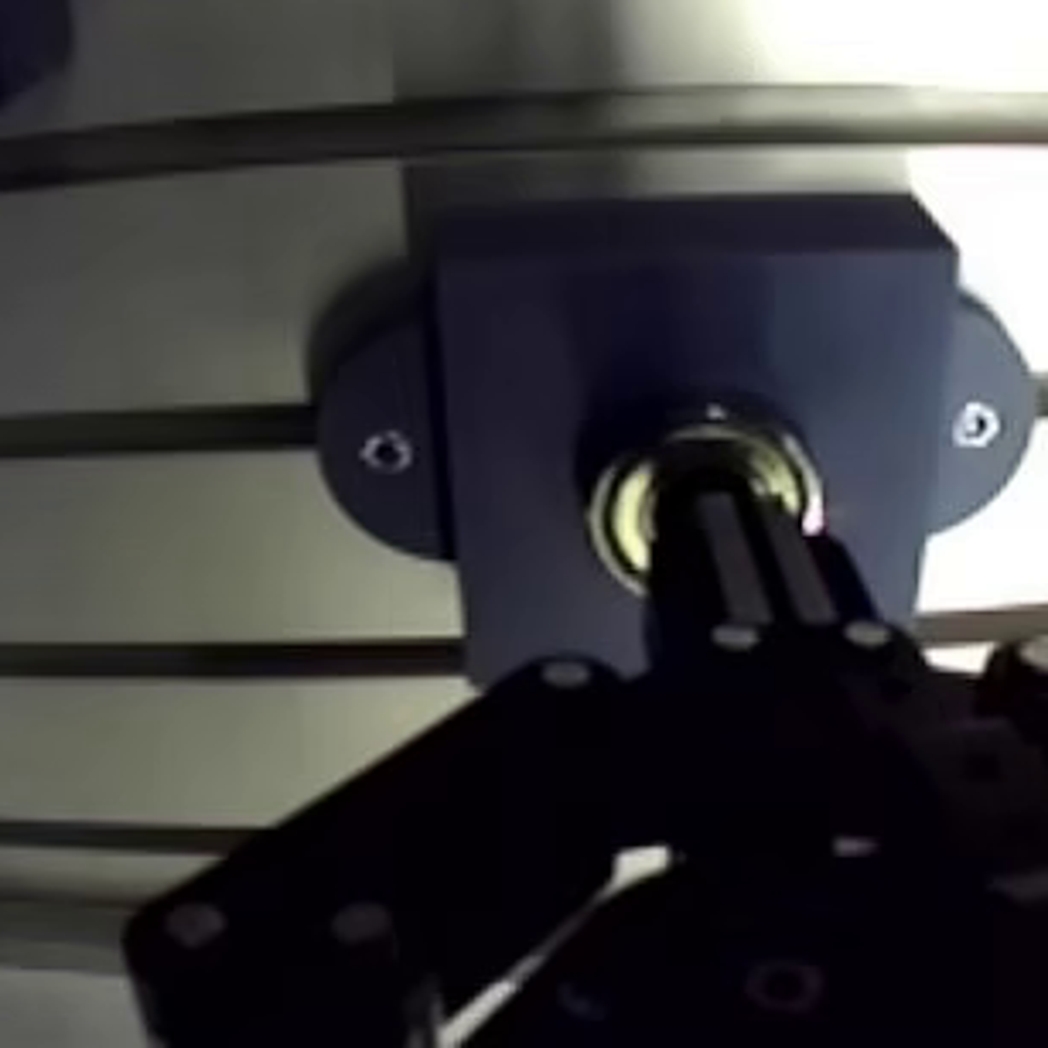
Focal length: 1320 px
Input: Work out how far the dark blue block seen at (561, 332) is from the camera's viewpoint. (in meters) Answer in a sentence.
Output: Relative to the camera, the dark blue block seen at (561, 332) sits at a depth of 0.183 metres.
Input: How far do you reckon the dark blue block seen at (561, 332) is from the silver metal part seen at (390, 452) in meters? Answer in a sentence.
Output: A string stretched from the dark blue block seen at (561, 332) to the silver metal part seen at (390, 452) would measure 0.042 metres.
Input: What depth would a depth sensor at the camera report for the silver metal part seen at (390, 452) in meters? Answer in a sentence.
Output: The distance from the camera to the silver metal part seen at (390, 452) is 0.211 metres.
